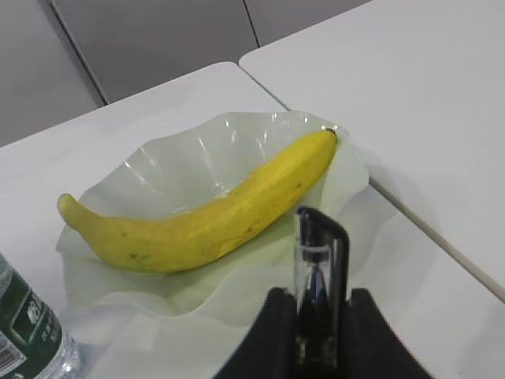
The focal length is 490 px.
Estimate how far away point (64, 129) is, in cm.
65.9
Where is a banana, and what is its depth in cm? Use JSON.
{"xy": [181, 243], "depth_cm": 35.1}
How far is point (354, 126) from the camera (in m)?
0.49
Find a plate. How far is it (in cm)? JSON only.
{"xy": [188, 168], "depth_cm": 42.9}
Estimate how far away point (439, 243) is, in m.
0.34
